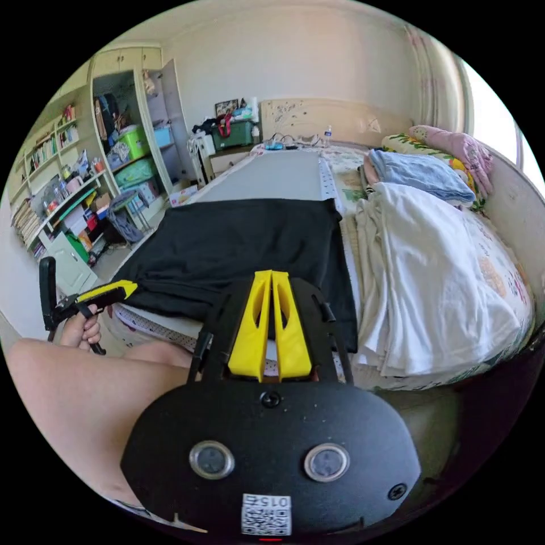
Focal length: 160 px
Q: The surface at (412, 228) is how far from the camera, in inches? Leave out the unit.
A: 9.9
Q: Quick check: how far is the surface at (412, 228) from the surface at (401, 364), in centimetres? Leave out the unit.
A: 26.4
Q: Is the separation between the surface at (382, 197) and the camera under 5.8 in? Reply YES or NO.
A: NO
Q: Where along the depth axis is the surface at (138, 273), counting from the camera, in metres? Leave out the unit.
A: 0.348
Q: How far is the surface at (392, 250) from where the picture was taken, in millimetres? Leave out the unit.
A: 264
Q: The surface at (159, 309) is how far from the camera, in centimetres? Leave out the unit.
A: 26.1
